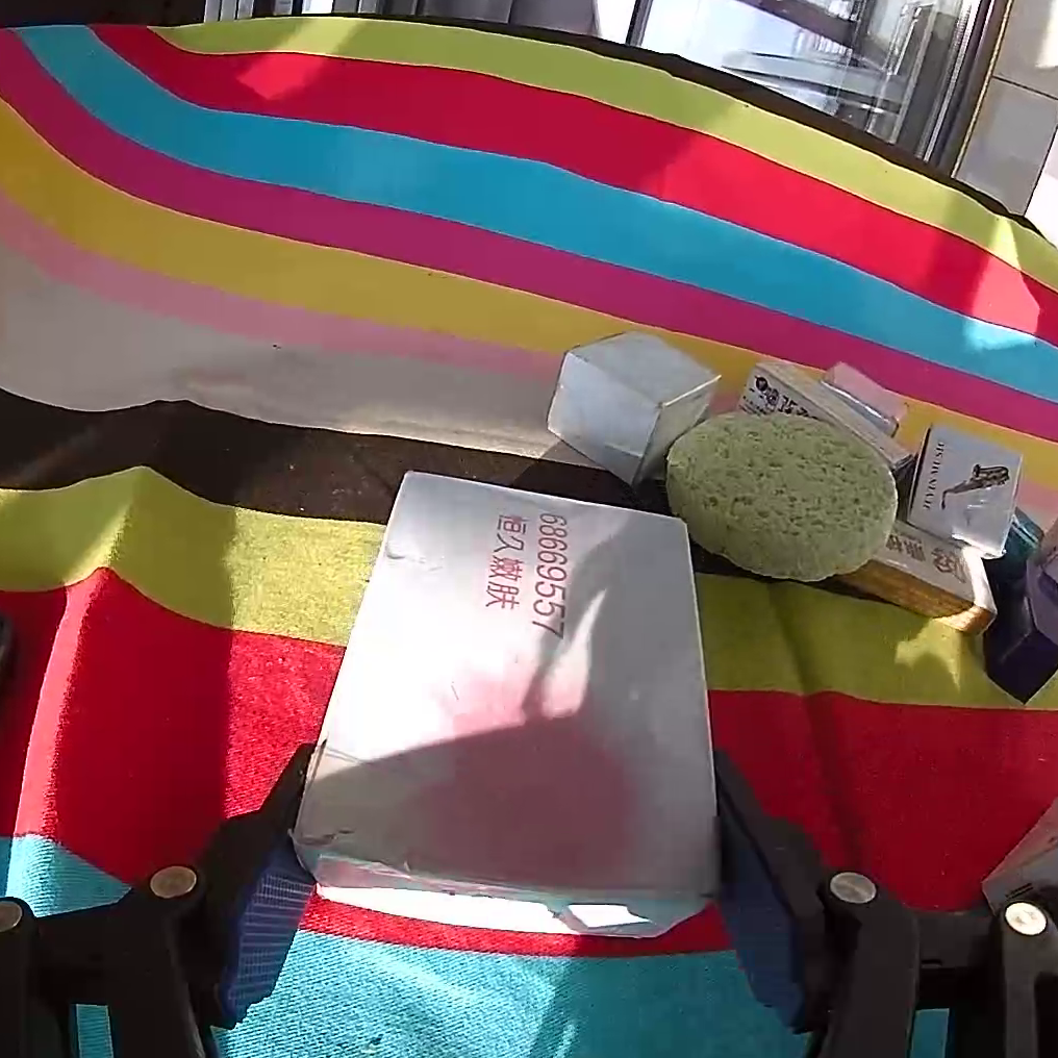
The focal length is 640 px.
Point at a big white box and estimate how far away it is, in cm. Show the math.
Location: (523, 690)
Edge pixels: (338, 678), (711, 745)
Size in pixels = √((711 - 338)² + (745 - 678)²) = 379 px
True size ≈ 6.5 cm
Distance from the camera = focal length × true size / size in pixels = 640 × 6.5 / 379 = 11.0 cm
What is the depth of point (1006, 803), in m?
0.145
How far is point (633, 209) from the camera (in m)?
0.327
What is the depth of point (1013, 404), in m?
0.335
